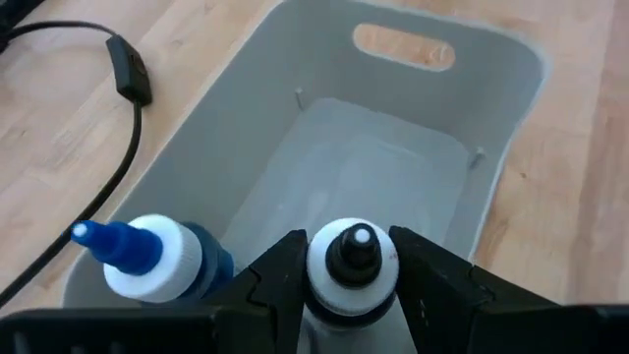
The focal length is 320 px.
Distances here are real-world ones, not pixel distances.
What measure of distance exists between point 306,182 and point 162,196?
94mm

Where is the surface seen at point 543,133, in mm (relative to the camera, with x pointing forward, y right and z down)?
(211, 152, -31)

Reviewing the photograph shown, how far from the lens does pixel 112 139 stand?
0.252 metres

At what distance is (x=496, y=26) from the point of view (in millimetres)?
259

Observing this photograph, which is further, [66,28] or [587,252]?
[66,28]

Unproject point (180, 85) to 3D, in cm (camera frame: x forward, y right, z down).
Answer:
(27.0, -11.7, -8.1)

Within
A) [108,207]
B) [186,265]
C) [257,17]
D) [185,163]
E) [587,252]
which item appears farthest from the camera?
[257,17]

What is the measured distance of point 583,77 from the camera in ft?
0.747

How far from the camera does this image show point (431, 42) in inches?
10.16

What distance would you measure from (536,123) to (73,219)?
0.329 m

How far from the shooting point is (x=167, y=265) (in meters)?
0.096

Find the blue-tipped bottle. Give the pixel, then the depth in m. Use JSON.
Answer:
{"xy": [147, 258], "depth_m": 0.092}

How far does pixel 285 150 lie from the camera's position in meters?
0.225

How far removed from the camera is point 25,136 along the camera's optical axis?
0.264 metres

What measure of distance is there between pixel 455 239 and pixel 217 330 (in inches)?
6.42

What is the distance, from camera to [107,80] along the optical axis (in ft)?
0.929

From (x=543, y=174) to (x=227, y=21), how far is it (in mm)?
291

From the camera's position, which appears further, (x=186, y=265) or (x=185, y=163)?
(x=185, y=163)
